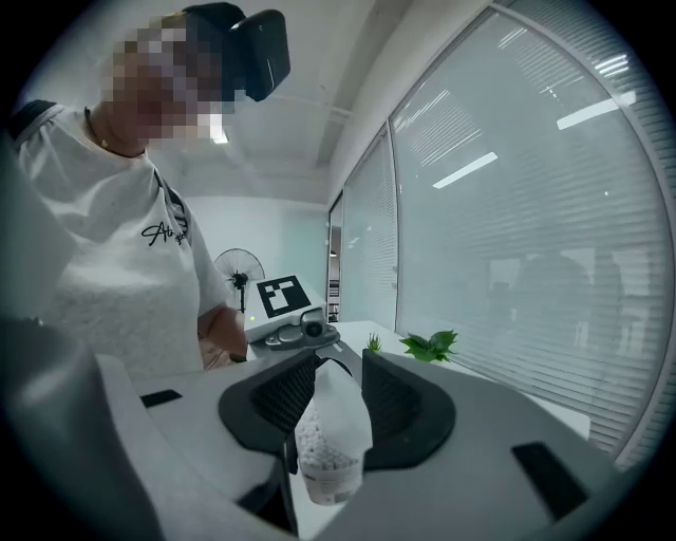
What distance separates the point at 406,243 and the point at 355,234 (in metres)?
0.775

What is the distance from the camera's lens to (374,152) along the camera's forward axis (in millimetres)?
1201

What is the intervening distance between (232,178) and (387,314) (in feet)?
10.966

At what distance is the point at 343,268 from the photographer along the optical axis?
1.827m

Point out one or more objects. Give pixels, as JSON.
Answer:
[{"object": "tub", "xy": [325, 470]}]

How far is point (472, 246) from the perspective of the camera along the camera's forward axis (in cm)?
47.8

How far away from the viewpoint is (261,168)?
2.541 m

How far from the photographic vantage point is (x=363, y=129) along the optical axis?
4.412ft

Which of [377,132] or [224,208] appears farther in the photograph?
[224,208]

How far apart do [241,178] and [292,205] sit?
3.714 ft

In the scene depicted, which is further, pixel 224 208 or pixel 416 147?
pixel 224 208

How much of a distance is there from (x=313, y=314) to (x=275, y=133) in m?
3.157

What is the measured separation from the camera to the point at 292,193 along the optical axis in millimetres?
2694

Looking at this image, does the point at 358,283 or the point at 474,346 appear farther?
the point at 358,283

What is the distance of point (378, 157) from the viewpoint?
113.3 cm

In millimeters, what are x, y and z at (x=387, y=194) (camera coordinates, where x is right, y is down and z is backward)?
(321, -528, -1017)

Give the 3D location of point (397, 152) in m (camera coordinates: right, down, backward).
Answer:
(0.377, -0.783, -0.880)

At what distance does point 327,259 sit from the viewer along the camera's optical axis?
279.3 centimetres
